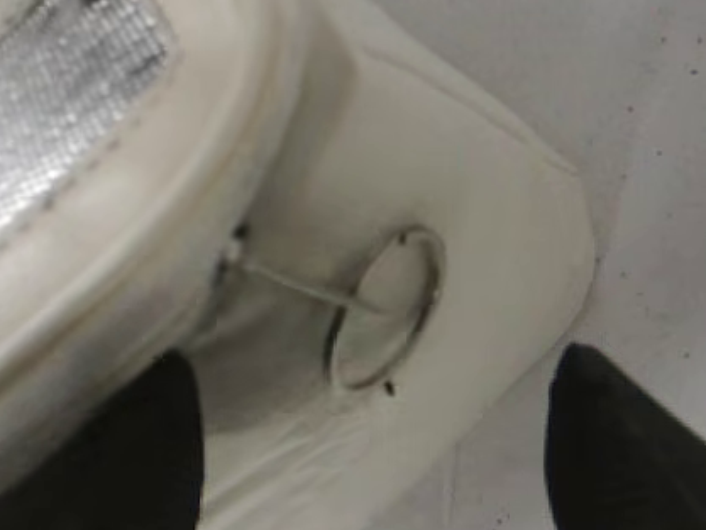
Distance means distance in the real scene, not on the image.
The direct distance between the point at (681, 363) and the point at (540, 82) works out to 2.6 inches.
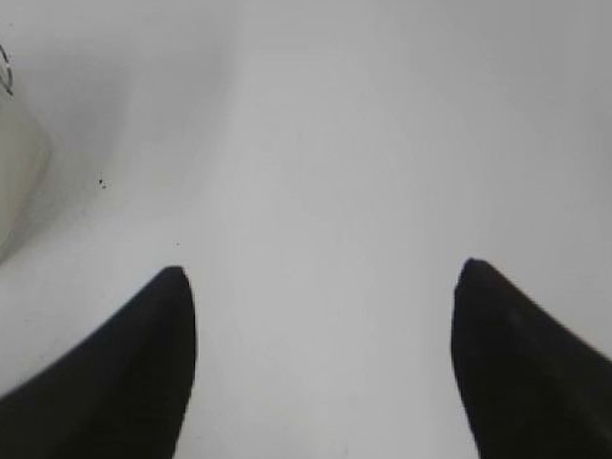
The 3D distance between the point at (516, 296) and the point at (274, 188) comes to 13.0 inches.
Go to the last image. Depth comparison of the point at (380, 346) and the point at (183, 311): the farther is the point at (380, 346).
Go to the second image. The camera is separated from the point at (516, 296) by 4.0 inches.
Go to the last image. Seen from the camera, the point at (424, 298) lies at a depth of 14.5 inches.
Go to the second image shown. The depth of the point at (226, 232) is 16.0 inches.
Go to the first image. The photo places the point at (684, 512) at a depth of 3.1 inches.
